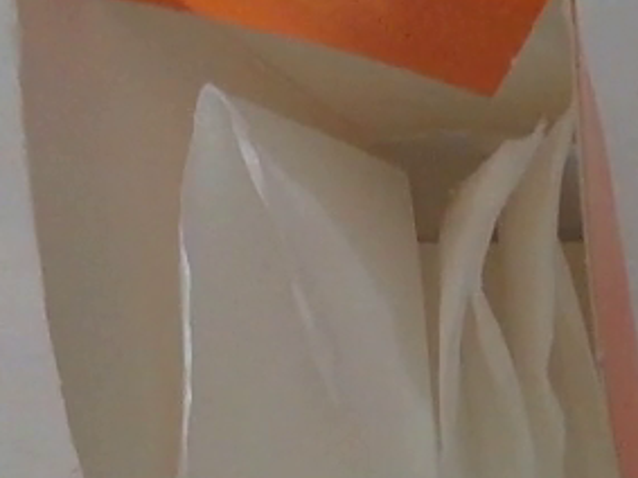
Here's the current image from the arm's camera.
[request] For this image, determine the depth of the spot at (37, 328). Measure in cm. Just the number.
[reply] 21.6
[request] Looking at this photo, what's the depth of the spot at (55, 472), in cm? Just the number.
[reply] 21.2
[request] Need depth of the spot at (5, 287) from the camera. Measure in cm. Just the number.
[reply] 21.8
[request] How far from the camera would you say the spot at (609, 350) is, in cm? Just the number.
[reply] 18.4
